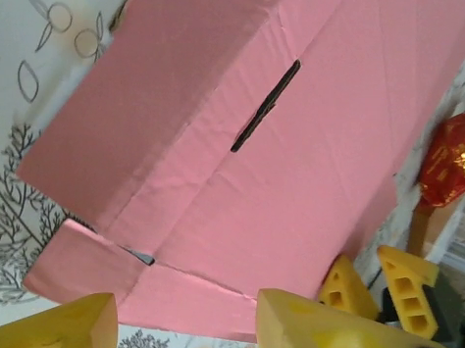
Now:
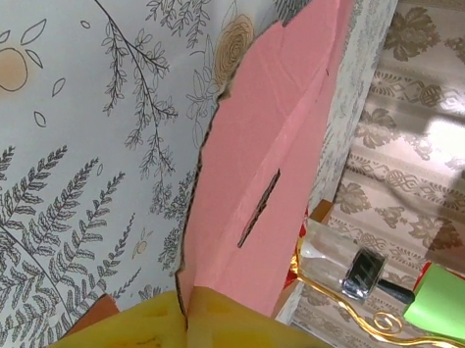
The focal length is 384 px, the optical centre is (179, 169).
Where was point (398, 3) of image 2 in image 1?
out of view
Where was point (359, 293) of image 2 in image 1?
out of view
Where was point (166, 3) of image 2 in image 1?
out of view
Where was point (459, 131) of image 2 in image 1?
out of view
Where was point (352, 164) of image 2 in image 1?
out of view
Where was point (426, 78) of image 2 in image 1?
out of view
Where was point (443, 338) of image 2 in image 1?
out of view
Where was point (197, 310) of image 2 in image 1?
on the gripper
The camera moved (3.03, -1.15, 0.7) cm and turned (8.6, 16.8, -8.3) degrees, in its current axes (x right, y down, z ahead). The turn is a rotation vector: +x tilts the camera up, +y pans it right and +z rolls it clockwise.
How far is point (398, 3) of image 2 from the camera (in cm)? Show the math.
Same point in image 1: out of view, so can't triangulate
Estimated depth ~ 48.2 cm
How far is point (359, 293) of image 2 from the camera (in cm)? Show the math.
Same point in image 1: out of view, so can't triangulate
Estimated depth ~ 41.0 cm
